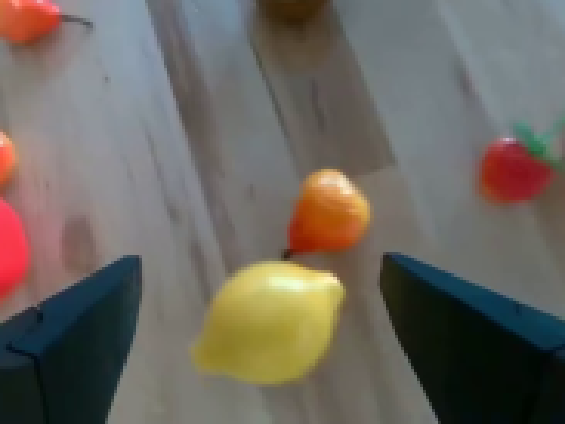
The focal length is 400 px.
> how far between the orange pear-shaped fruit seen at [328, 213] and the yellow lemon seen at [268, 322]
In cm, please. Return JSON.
{"estimate_cm": 4.8}
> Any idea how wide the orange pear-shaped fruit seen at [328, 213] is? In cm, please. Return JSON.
{"estimate_cm": 2.9}
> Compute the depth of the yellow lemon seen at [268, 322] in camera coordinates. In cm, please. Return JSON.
{"estimate_cm": 13.6}
